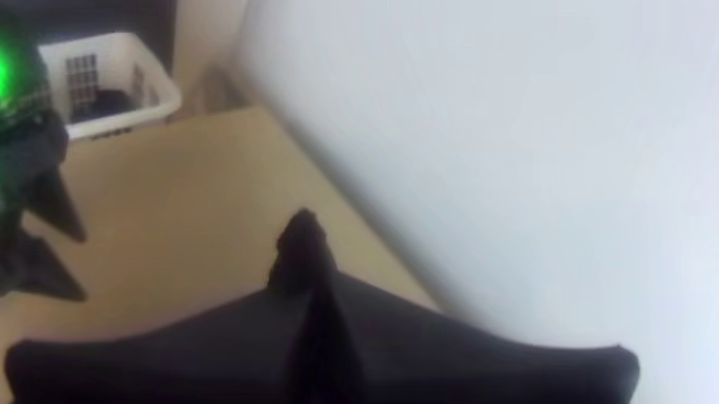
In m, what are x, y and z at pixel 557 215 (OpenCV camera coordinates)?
(0.263, 0.021, 0.557)

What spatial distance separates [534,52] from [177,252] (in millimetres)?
527

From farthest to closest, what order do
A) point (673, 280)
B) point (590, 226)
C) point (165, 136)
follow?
point (165, 136)
point (590, 226)
point (673, 280)

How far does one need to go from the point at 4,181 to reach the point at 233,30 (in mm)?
995

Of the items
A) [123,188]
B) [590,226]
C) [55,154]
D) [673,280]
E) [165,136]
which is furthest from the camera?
[165,136]

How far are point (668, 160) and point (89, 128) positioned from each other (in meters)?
0.828

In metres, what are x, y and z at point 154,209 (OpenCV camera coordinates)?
(-0.288, 0.015, 0.590)

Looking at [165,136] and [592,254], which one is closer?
[592,254]

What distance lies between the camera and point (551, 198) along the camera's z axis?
1.831 ft

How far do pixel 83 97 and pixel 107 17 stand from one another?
625 mm

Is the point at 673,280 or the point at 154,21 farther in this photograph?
the point at 154,21

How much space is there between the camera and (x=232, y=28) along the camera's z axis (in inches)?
44.19

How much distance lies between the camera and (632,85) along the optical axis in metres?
0.431

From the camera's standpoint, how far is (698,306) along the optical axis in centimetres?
42.3

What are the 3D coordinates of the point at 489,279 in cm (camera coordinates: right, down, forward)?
(20.3, 12.2, 67.5)

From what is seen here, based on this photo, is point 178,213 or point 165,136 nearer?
point 178,213

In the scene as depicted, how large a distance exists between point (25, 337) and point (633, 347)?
76.1 cm

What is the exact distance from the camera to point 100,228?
0.536 m

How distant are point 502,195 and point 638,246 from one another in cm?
21.1

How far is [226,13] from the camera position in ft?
3.712

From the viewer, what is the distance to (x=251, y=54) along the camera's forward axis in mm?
1058

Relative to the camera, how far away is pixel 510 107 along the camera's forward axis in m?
0.567

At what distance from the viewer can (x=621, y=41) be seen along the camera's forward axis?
16.68 inches
